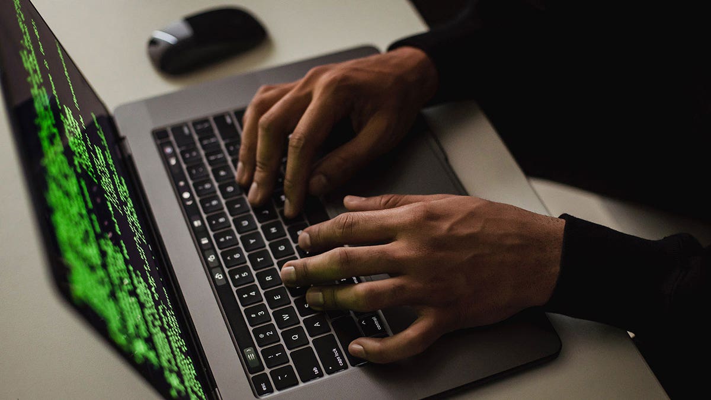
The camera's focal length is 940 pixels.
1. Which one is deeper in the image, the laptop keyboard @ x=257, y=262 or the computer mouse @ x=203, y=40?
computer mouse
2. How big is the computer mouse @ x=203, y=40 along its longest side? Measure in cm. Number only.
10.0
